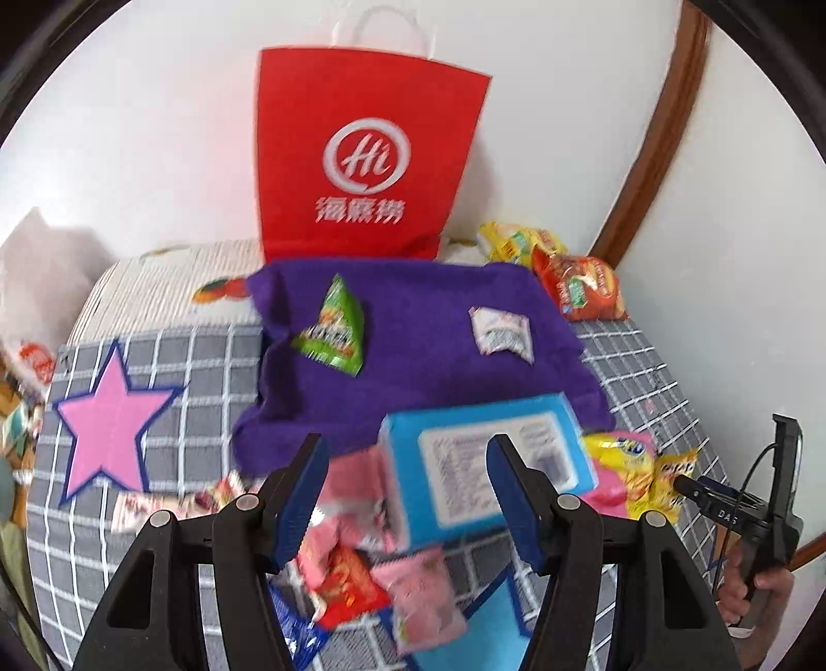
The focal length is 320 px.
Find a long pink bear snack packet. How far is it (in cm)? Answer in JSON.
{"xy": [428, 620], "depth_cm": 15.7}
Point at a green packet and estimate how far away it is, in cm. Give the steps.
Pixel: (334, 341)
Edges: (321, 362), (359, 304)
Size in the image = √((359 − 321)² + (362 − 304)²) = 69 px
Physical size ≈ 6.5 cm
Distance from the camera = focal length × physical size / size in the image = 320 × 6.5 / 69 = 30.1 cm
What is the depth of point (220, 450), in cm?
21.5
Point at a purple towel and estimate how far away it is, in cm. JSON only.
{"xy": [423, 360], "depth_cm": 31.2}
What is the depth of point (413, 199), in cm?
32.0
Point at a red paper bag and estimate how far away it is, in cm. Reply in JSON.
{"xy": [365, 136], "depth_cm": 24.6}
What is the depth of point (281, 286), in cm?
30.8
